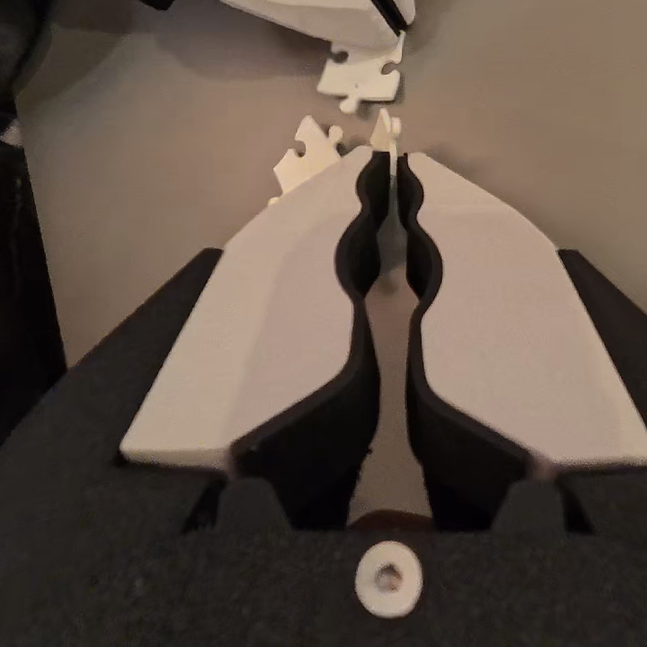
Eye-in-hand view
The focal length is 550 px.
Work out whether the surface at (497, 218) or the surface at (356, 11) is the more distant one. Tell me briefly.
The surface at (356, 11) is more distant.

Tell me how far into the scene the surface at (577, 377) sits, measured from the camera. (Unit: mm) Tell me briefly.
That's 72 millimeters.

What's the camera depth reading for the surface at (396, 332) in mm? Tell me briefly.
Maybe 167 millimeters.

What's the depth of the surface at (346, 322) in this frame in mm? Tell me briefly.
Approximately 82 millimeters.

